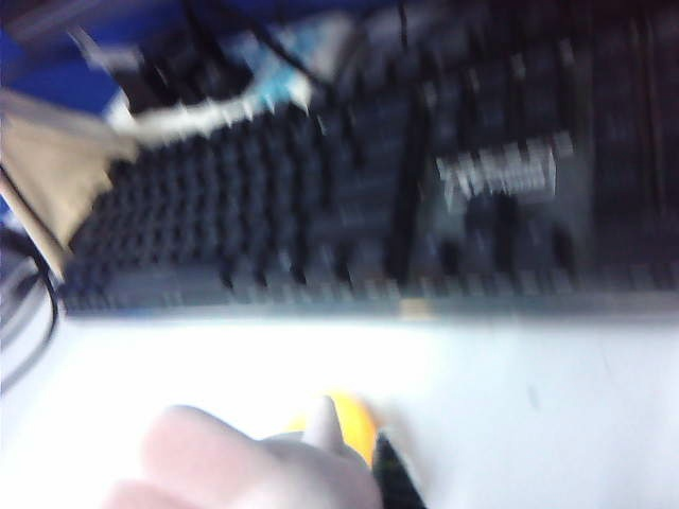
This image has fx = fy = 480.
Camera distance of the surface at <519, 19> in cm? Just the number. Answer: 21.4
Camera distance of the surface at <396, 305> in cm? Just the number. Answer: 20.3
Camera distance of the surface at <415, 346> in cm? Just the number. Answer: 21.0
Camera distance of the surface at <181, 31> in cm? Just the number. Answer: 34.2
